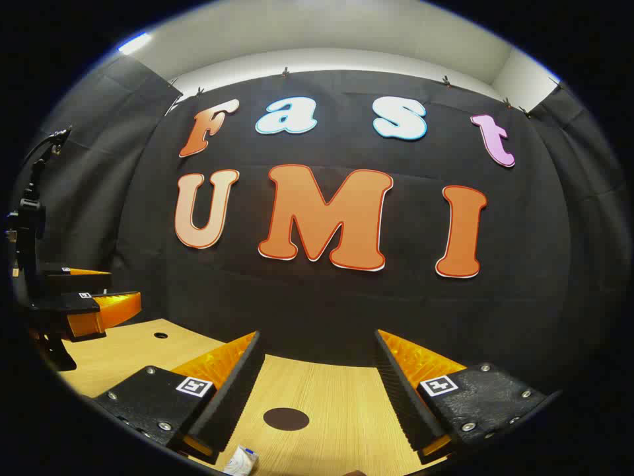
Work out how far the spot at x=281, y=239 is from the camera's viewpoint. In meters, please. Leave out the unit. 0.531
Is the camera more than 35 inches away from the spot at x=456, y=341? No
